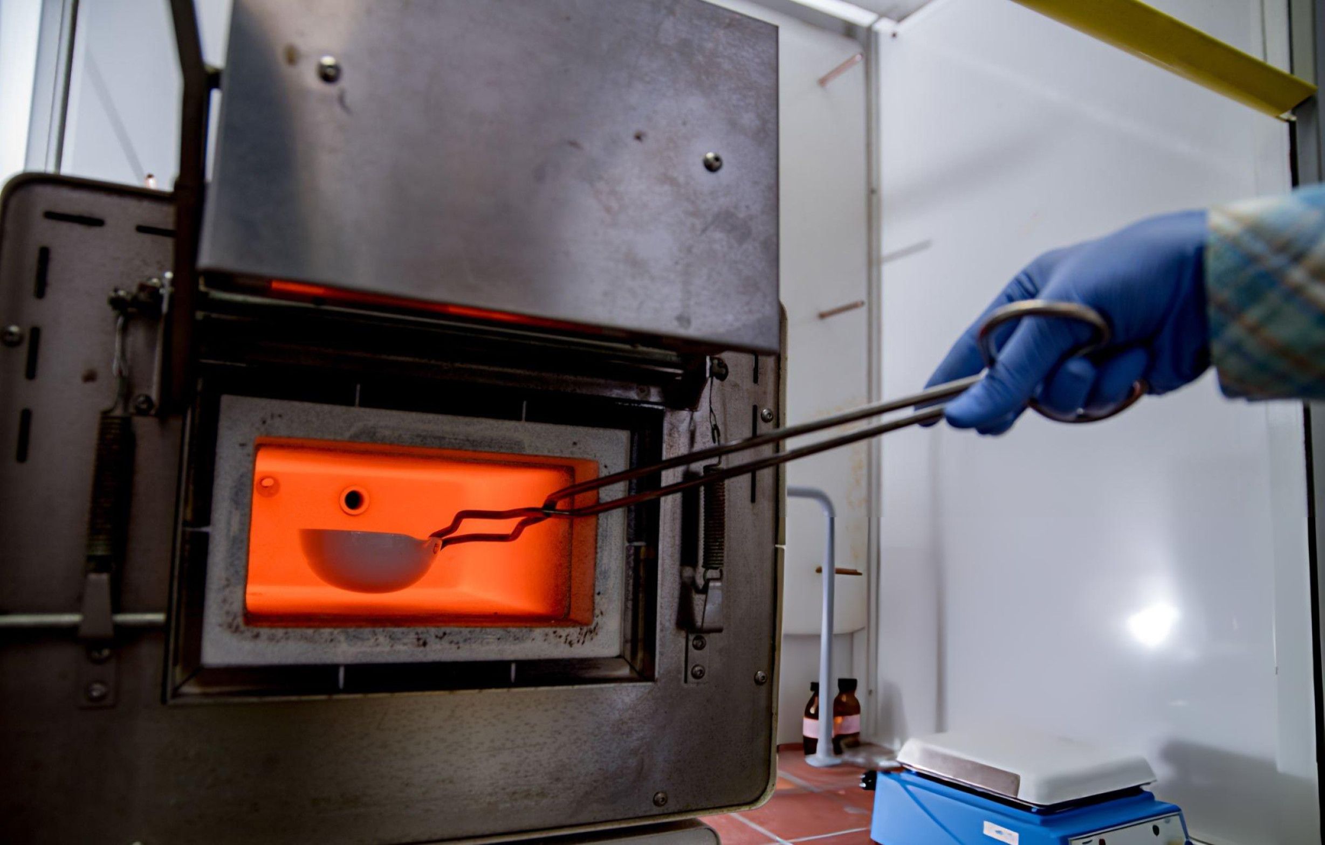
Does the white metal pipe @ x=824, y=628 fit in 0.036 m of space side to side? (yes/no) yes
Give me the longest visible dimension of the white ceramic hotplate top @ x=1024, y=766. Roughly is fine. 21 cm
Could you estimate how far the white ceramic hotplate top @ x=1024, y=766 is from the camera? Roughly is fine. 87 cm
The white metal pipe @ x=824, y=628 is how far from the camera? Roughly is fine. 117 cm
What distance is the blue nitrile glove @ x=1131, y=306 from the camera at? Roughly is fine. 47 cm
